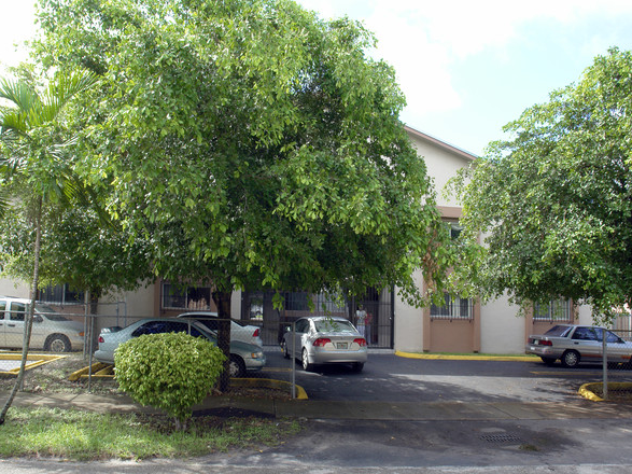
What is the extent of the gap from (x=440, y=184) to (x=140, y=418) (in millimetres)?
13353

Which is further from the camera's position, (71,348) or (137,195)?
(71,348)

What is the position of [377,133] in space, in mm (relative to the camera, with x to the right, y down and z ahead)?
(920, -1562, 7594)

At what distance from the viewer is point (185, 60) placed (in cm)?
619

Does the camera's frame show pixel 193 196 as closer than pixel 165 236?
Yes

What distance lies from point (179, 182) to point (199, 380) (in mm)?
2686

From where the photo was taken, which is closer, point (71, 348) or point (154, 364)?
point (154, 364)

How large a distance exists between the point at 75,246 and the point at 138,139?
3.62 metres

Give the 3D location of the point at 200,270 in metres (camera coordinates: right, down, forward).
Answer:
(-1.83, 0.54, 7.96)

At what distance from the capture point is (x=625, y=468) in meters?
6.54

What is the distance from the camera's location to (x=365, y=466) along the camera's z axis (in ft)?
20.2

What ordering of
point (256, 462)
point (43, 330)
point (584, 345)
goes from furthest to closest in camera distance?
point (584, 345) > point (43, 330) > point (256, 462)

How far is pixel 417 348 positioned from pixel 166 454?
1321cm

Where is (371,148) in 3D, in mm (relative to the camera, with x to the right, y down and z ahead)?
(889, -1413, 8035)

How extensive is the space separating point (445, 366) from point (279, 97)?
11.6 m

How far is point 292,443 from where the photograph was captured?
275 inches

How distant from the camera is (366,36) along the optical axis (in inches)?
318

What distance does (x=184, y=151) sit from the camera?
6740mm

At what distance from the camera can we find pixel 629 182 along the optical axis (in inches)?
367

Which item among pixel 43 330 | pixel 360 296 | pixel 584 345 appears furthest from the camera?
pixel 584 345

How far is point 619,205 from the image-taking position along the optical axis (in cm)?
917

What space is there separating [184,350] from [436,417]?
186 inches

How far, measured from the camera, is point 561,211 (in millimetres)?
9644
